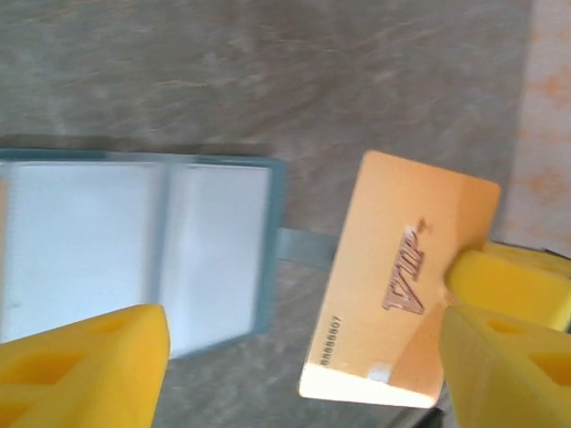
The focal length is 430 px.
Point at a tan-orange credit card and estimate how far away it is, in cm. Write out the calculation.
Location: (417, 213)
Opposite edges: (367, 401), (434, 167)
Size in the image = √((434 − 367)² + (401 − 167)²) = 243 px
True size ≈ 8.4 cm
Depth = focal length × true size / size in the image = 430 × 8.4 / 243 = 14.9 cm
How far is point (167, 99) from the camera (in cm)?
20.2
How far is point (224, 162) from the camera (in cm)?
22.3
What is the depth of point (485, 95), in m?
0.489
